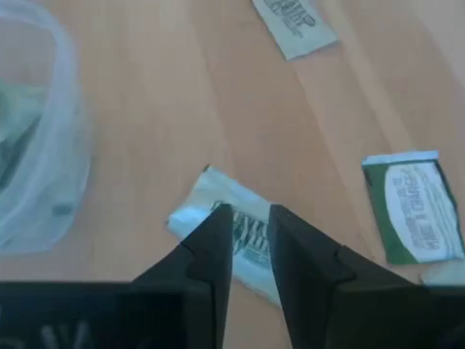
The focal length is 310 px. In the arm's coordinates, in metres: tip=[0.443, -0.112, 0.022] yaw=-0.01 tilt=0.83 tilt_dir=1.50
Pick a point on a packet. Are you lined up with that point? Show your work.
Packet: pixel (412, 199)
Going straight down, the gripper lands at: (242, 245)
Gap right in the image ≈ 0.081 m
Gap up in the image ≈ 0.023 m
Image right, in the arm's axes = (cos(yaw), sin(yaw)) = (cos(-0.01), sin(-0.01)) = (1.000, -0.010)
Image up, in the arm's axes = (-sin(yaw), cos(yaw)) = (0.010, 1.000)
Move = gap right * image right + gap up * image up = 0.081 * (1.000, -0.010) + 0.023 * (0.010, 1.000) = (0.081, 0.022) m
Target = tip + move = (0.443, -0.112) + (0.081, 0.022) = (0.524, -0.090) m
Length of the move = sqrt(0.081^2 + 0.022^2) = 0.084 m
Lined up (within 0.02 m)? 0.084 >= 0.02, so no
